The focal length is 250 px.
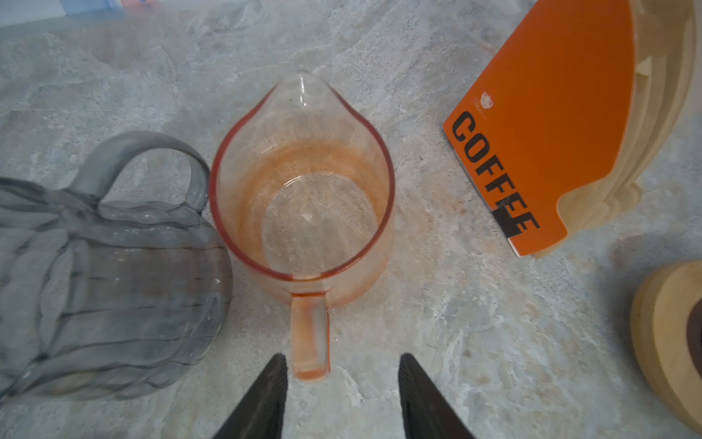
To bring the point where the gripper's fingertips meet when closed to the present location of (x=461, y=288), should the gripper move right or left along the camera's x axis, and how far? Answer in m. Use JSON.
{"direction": "right", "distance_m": 0.084}

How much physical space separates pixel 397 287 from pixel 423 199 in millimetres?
66

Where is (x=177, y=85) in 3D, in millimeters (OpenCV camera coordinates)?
(-145, -112, 212)

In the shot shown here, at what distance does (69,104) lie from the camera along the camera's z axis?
0.678ft

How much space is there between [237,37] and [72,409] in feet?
0.95

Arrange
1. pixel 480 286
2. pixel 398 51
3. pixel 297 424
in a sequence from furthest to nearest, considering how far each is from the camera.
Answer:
pixel 398 51 → pixel 480 286 → pixel 297 424

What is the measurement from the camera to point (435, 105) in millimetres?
210

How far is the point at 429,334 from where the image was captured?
0.17 meters

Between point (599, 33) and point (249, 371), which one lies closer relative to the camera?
point (599, 33)

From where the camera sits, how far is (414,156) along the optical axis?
0.653 feet

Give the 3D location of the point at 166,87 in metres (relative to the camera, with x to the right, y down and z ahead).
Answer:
(-0.154, -0.110, 0.211)

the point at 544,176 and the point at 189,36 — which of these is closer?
the point at 544,176

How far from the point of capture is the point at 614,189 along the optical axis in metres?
0.15

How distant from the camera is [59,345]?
8.7 centimetres

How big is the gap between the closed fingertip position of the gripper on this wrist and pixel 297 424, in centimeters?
9.5

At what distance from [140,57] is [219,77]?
0.07 m

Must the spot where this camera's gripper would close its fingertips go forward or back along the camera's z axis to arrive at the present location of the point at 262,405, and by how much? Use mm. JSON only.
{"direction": "back", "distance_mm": 27}

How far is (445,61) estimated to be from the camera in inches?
8.70

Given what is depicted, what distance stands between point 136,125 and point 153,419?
0.671 feet

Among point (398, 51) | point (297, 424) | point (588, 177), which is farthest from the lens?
point (398, 51)

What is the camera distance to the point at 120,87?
211 millimetres

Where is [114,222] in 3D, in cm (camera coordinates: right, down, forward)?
(-10.2, -0.1, 10.8)

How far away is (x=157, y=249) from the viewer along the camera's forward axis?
0.409 ft

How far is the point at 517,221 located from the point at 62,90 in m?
0.38

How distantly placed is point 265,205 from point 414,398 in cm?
15.4

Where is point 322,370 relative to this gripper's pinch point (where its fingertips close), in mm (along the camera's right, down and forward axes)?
(-8, 4, 4)

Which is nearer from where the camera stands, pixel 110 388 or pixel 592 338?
pixel 110 388
